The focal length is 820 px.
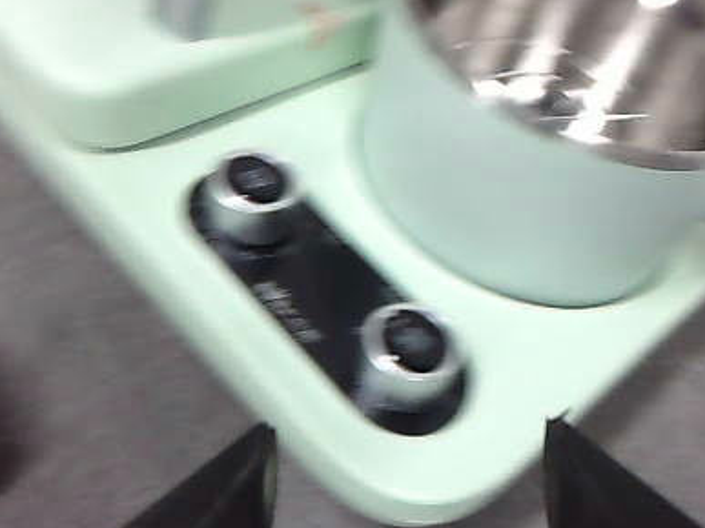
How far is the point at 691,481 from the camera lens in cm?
35.1

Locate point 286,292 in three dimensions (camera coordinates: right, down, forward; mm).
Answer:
(-24, 10, 298)

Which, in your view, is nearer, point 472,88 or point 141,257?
point 472,88

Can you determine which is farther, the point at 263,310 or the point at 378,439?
the point at 263,310

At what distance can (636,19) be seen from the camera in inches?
13.55

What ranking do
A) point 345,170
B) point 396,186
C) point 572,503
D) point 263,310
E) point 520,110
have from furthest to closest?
1. point 345,170
2. point 396,186
3. point 263,310
4. point 520,110
5. point 572,503

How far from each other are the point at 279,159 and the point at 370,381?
0.308 ft

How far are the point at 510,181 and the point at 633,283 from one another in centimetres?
8.1

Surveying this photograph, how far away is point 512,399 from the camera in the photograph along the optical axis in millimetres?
292

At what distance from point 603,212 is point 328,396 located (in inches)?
4.51

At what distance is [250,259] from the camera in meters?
0.30

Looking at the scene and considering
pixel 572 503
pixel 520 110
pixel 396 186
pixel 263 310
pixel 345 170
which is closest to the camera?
pixel 572 503

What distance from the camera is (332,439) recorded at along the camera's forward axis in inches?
10.54

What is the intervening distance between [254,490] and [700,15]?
305 millimetres

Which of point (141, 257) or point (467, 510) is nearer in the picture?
point (467, 510)

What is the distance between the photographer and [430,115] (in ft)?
0.96

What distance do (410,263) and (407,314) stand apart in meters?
0.04

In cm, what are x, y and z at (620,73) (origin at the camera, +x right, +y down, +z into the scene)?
(11.7, -8.3, 35.2)

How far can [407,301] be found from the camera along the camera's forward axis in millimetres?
307

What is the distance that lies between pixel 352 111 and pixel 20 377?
0.17 m

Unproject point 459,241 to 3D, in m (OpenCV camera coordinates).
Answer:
(0.041, -0.009, 0.312)

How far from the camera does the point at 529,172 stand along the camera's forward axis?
27.6 cm

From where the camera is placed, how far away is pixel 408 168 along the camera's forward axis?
31.2 cm
